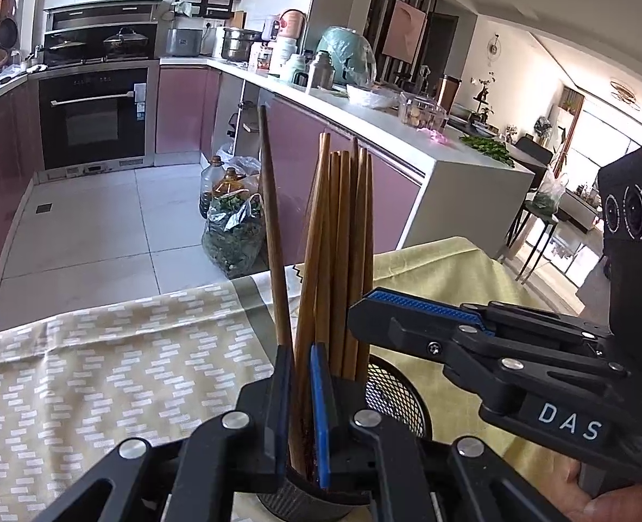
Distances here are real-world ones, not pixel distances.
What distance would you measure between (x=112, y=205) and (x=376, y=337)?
6.480 ft

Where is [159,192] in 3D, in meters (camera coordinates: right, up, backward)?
(-0.982, 0.424, -1.853)

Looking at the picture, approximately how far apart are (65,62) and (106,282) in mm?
1568

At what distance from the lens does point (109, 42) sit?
149.3 cm

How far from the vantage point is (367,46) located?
1.426m

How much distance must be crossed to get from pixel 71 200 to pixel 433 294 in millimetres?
2065

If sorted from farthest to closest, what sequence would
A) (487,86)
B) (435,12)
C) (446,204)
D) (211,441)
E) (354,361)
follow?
1. (487,86)
2. (435,12)
3. (446,204)
4. (354,361)
5. (211,441)

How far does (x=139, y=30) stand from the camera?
1.673 metres

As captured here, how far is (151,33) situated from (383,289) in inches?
102.13

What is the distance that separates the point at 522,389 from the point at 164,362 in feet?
0.838

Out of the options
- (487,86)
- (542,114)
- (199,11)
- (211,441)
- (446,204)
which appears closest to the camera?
(211,441)

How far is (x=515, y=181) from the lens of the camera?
919mm

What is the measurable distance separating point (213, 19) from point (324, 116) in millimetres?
2003

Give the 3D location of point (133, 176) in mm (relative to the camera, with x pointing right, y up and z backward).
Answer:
(-1250, 579, -1948)

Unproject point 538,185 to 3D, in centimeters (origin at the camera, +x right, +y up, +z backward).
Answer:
(158.1, 54.8, -201.1)

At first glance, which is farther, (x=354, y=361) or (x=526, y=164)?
(x=526, y=164)

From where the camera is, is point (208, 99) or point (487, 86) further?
point (487, 86)

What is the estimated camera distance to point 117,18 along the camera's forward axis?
5.199 feet

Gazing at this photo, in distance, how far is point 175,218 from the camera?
1674mm

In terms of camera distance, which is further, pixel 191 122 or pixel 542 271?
pixel 542 271

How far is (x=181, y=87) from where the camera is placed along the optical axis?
1858 millimetres

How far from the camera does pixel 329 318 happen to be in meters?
0.167

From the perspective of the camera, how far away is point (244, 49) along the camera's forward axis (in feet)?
5.489
